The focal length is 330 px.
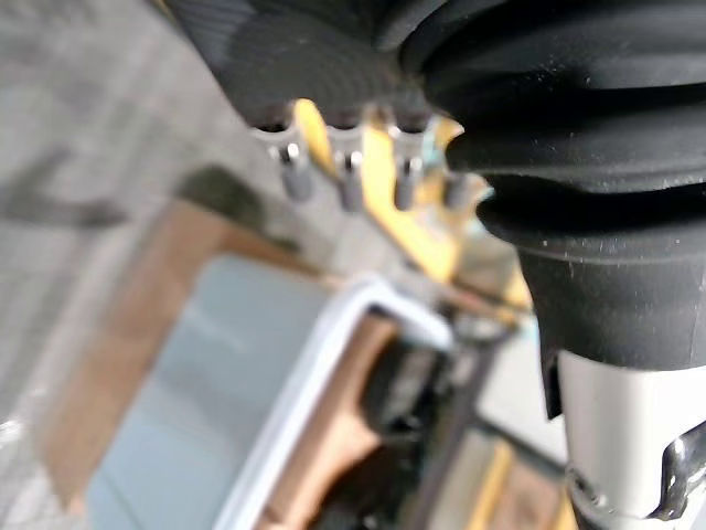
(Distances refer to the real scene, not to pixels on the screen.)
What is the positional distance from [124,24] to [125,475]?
0.631 metres

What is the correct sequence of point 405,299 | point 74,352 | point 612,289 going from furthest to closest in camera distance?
point 74,352 → point 405,299 → point 612,289

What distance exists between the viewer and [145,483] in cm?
40.8

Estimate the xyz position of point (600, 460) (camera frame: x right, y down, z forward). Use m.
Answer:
(0.064, 0.050, 0.090)

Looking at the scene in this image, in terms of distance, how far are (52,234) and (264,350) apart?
0.417 metres

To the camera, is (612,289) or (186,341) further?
(186,341)

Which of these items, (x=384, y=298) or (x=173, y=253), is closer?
(x=384, y=298)

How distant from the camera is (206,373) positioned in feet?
1.373

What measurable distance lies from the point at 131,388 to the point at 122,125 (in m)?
0.409

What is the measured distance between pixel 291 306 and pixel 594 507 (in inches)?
12.86

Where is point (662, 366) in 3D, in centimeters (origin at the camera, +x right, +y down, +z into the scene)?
(6.2, 1.9, 7.0)

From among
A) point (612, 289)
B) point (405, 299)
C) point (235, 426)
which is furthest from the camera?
point (405, 299)

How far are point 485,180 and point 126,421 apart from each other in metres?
0.575

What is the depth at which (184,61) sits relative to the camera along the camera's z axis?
57.3cm

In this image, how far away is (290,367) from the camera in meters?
0.349

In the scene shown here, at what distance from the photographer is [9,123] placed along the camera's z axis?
43.3 centimetres

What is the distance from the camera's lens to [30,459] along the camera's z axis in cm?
58.8

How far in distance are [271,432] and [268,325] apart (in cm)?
11.6

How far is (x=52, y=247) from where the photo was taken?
52.1 cm

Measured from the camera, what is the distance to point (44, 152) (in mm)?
474

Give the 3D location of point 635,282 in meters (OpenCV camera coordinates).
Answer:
(0.050, 0.001, 0.062)

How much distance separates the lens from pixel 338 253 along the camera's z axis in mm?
1152

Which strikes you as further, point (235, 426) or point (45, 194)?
point (45, 194)
